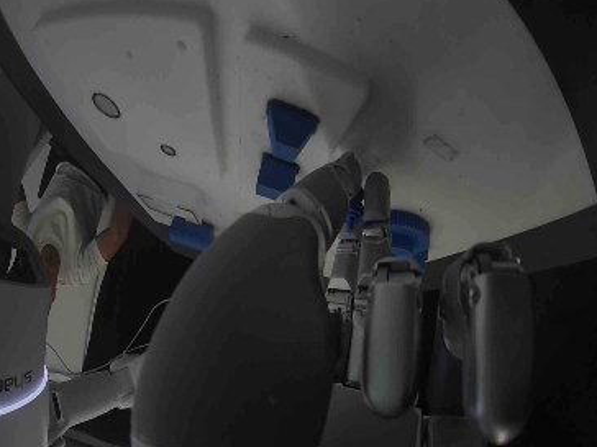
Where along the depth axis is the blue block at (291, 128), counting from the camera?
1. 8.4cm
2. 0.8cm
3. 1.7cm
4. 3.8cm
1
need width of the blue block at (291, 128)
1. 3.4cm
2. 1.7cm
2
